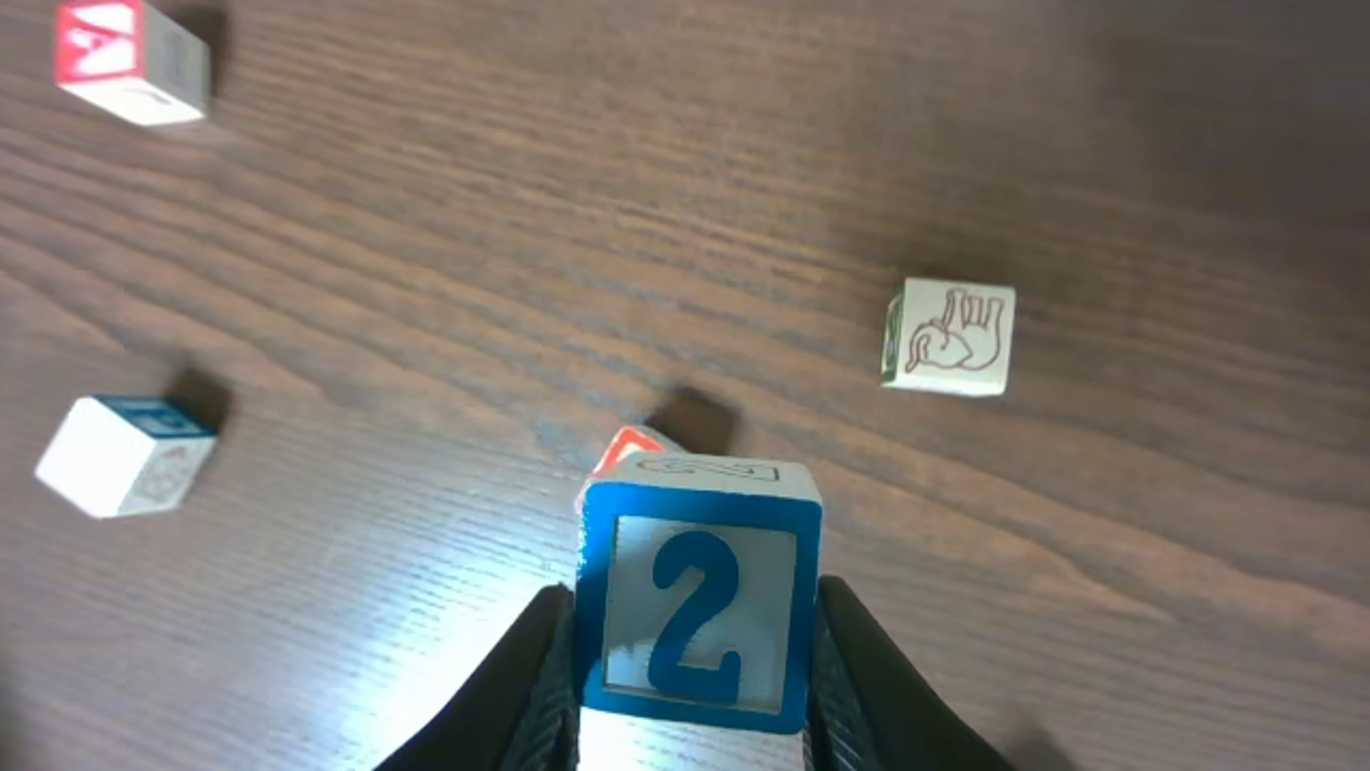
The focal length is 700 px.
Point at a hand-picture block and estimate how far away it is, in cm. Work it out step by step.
Location: (947, 337)
Edge pixels: (942, 393), (954, 280)
Size in pixels = √((954 - 942)² + (393 - 280)²) = 114 px
True size ≈ 3.2 cm
Depth = focal length × true size / size in pixels = 700 × 3.2 / 114 = 19.6 cm
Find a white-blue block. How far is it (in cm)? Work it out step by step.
Location: (127, 455)
Edge pixels: (88, 515), (161, 397)
Size in pixels = √((161 - 88)² + (515 - 397)²) = 139 px
True size ≈ 4.6 cm
Depth = focal length × true size / size in pixels = 700 × 4.6 / 139 = 23.2 cm
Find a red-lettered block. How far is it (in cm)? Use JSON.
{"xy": [135, 54], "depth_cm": 23.3}
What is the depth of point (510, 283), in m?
0.243
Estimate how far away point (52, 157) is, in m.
0.270
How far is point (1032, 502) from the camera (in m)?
0.216
